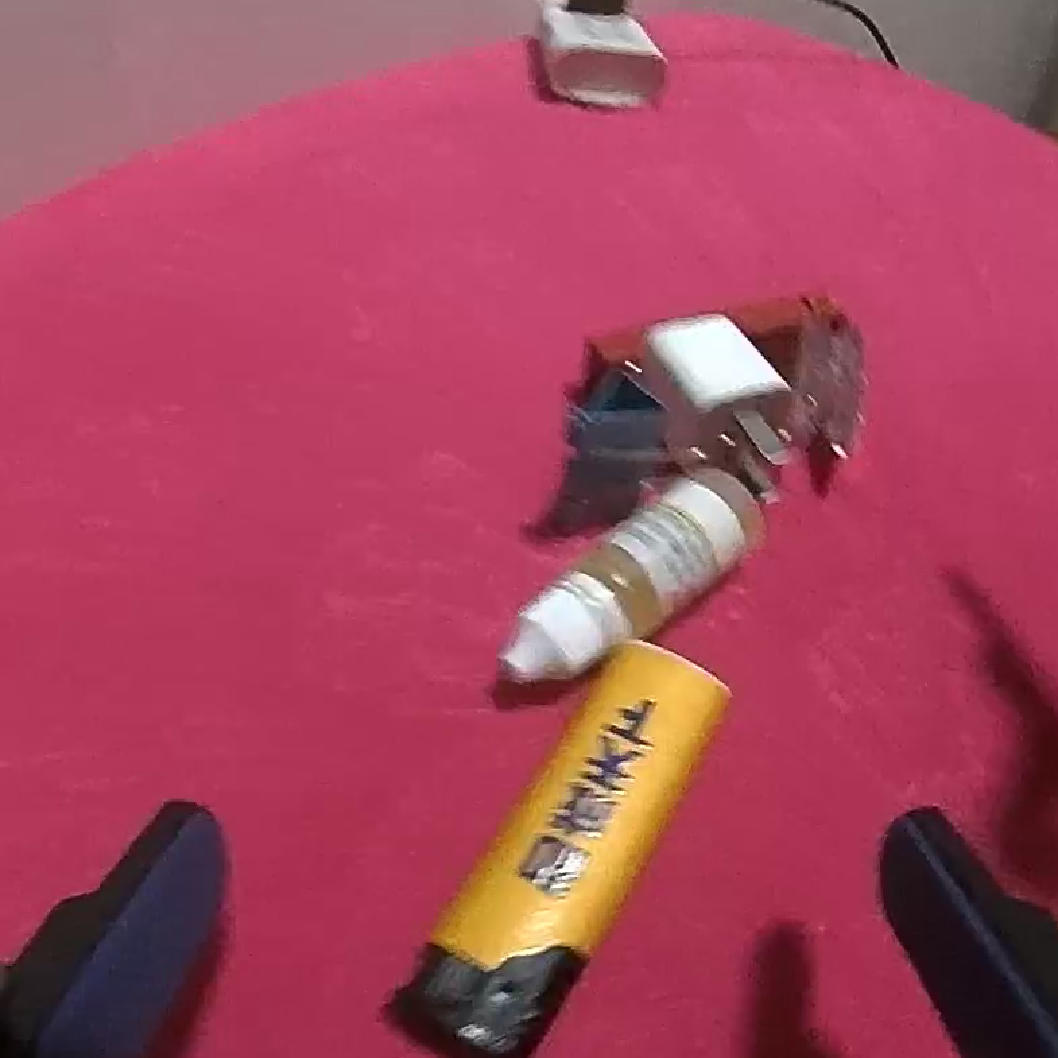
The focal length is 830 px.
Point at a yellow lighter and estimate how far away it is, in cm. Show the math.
Location: (549, 883)
Edge pixels: (508, 818), (628, 893)
Apparent size = √((628 - 508)² + (893 - 818)²) = 142 px
Physical size ≈ 2.3 cm
Distance from the camera = focal length × physical size / apparent size = 830 × 2.3 / 142 = 13.4 cm
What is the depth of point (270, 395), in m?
0.209
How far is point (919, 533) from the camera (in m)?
0.191
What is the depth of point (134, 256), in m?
0.254
